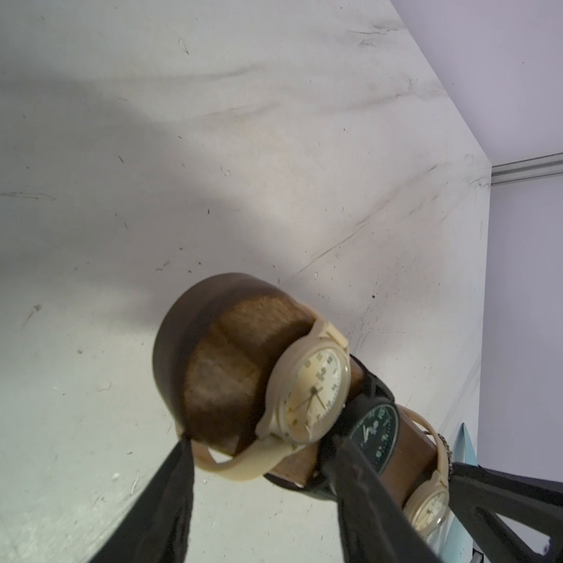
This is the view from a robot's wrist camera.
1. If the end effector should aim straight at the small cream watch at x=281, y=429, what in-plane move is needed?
right by 0.1 inches / up by 0.6 inches
